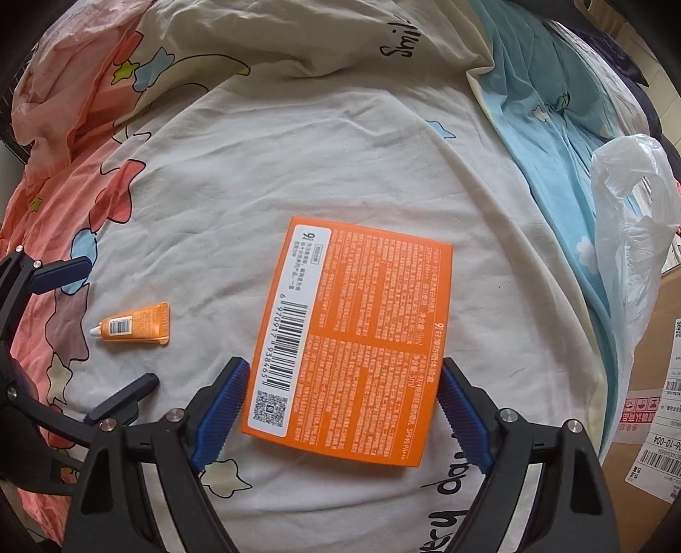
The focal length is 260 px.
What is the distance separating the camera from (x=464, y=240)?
132 millimetres

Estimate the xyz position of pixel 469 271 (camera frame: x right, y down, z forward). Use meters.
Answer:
(0.069, -0.011, 0.128)

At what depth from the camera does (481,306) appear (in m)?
0.124

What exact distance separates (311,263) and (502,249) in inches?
4.22

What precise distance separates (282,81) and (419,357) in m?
0.242

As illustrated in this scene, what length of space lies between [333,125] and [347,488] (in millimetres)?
219

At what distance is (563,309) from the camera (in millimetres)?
110

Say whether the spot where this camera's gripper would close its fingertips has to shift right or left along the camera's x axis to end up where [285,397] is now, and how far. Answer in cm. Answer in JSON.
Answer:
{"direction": "left", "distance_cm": 2.3}

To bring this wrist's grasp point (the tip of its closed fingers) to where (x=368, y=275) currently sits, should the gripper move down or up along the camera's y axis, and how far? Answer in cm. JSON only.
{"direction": "up", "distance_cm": 4.3}

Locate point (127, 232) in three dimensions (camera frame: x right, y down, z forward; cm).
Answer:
(-15.6, -4.3, 14.0)

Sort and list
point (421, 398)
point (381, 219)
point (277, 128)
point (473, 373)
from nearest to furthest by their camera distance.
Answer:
1. point (421, 398)
2. point (473, 373)
3. point (381, 219)
4. point (277, 128)

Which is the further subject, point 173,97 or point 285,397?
point 173,97

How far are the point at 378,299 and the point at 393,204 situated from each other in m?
0.065

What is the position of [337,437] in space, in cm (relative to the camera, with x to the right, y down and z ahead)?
(-0.1, 5.6, 8.9)

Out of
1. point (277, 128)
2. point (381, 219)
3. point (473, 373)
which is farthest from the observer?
point (277, 128)

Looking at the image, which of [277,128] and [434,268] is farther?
[277,128]

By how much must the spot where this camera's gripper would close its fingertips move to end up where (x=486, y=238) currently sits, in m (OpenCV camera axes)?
(0.081, -0.066, 0.001)

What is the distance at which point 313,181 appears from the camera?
0.144 m

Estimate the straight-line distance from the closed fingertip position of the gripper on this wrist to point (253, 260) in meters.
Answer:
0.071

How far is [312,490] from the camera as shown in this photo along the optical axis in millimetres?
99

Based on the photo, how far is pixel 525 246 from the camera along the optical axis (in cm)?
11.8

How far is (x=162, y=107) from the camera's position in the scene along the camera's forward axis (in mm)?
174

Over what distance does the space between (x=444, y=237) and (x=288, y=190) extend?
9.2 cm

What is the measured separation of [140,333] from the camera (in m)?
0.115

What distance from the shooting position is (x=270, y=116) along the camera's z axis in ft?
0.534

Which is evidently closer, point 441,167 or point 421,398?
point 421,398

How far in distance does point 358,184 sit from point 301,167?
0.123 ft
